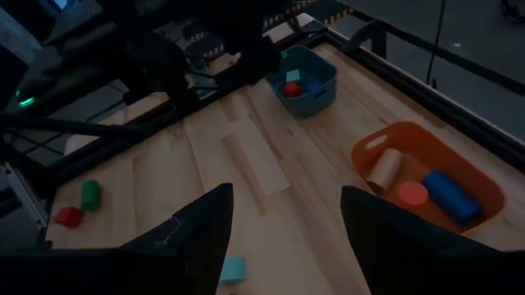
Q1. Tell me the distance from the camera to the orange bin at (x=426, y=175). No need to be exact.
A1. approx. 0.33 m

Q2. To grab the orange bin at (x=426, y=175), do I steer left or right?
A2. right

